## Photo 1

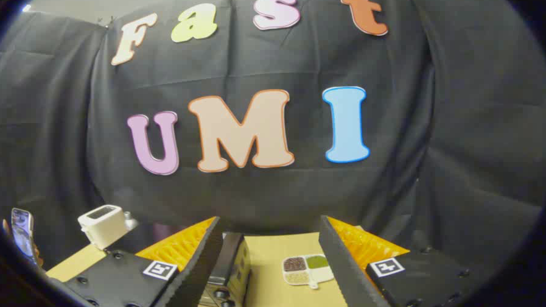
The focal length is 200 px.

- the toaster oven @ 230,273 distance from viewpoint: 32.9 cm
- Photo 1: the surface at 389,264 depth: 6.7 cm
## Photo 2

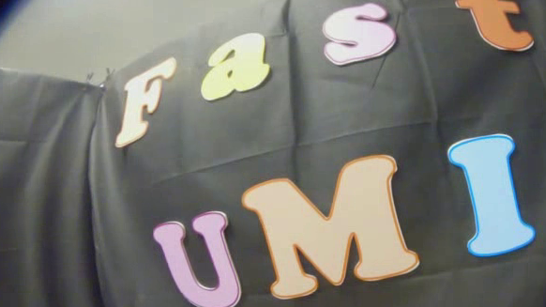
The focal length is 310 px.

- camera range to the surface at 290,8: 86.7 cm
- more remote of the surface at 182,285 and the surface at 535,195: the surface at 182,285
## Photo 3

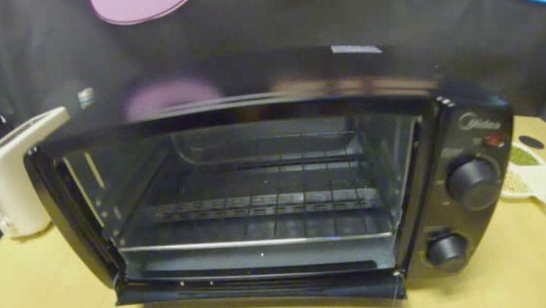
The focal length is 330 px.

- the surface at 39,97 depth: 69.2 cm
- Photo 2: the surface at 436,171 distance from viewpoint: 58.8 cm
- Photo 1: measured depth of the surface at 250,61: 63.6 cm
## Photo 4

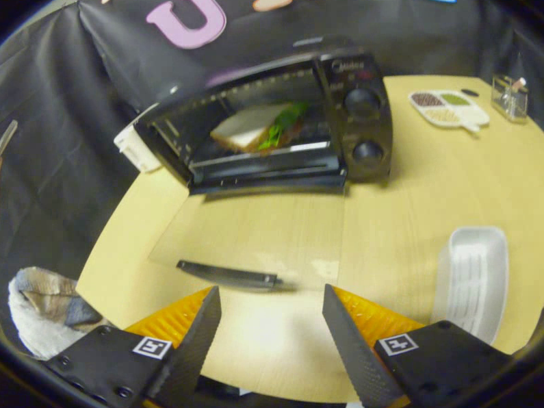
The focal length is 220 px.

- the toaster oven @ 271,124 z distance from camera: 27.8 cm
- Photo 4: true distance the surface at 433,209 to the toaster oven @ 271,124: 24.6 cm
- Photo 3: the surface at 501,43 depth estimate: 55.3 cm
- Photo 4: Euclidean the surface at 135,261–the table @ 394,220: 43.6 cm
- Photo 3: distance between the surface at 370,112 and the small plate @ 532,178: 38.4 cm
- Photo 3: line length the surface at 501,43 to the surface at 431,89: 57.4 cm
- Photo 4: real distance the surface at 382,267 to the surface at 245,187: 22.6 cm
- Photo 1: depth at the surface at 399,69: 60.7 cm
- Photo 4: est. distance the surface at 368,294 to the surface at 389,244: 6.9 cm
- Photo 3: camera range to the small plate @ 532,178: 38.7 cm
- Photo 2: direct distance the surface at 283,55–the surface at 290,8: 22.0 cm
